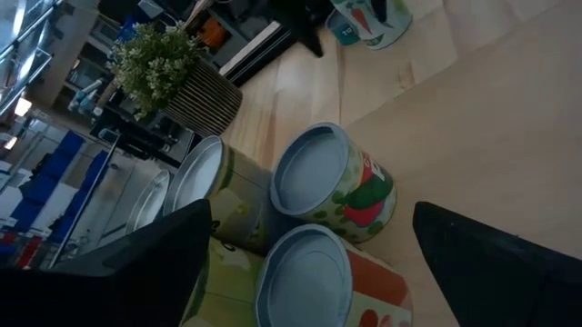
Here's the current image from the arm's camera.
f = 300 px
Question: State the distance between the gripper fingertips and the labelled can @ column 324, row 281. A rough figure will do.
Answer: 5 cm.

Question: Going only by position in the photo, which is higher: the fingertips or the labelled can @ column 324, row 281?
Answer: The fingertips.

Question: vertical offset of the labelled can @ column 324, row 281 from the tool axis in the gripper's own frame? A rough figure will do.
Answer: Down by 5 cm.

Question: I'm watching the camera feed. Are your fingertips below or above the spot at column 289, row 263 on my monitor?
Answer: Above.

